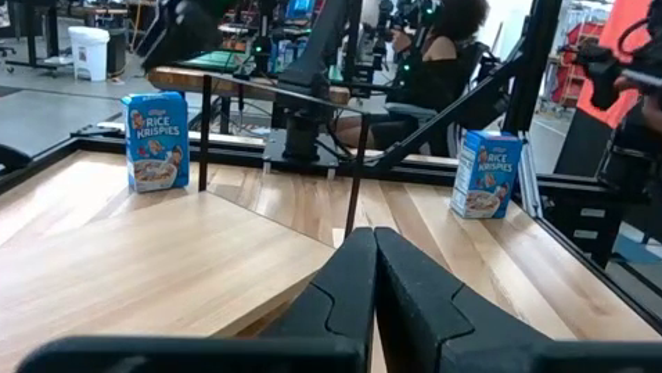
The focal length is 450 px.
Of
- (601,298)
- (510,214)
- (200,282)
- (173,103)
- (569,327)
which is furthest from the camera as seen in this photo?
(510,214)

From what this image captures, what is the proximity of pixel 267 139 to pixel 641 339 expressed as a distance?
62.7 centimetres

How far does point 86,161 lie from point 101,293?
1.423ft

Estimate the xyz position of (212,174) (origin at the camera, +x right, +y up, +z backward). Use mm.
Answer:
(-186, 20, -707)

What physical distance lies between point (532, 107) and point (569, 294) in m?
0.353

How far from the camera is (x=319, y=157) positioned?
776 mm

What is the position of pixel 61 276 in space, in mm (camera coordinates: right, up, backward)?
(-205, -68, -343)

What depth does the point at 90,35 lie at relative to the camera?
4.767 m

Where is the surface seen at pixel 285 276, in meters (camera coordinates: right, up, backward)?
(-0.038, -0.076, -0.382)

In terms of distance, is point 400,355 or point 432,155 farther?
point 432,155

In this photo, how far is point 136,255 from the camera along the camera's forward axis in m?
0.383

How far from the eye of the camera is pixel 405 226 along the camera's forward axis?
0.604m

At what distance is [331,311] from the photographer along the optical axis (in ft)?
0.215

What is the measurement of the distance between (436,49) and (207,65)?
0.951 meters

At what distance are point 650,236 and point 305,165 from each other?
2.926 m

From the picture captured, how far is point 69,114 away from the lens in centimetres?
378.7

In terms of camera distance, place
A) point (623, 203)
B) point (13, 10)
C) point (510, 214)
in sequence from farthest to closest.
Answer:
1. point (13, 10)
2. point (623, 203)
3. point (510, 214)

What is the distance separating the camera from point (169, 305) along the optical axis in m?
0.329

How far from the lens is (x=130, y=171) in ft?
1.993

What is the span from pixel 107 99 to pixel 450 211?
455.5 cm

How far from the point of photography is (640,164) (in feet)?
2.536

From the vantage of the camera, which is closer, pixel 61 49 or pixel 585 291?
pixel 585 291

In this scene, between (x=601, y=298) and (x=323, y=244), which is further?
(x=601, y=298)
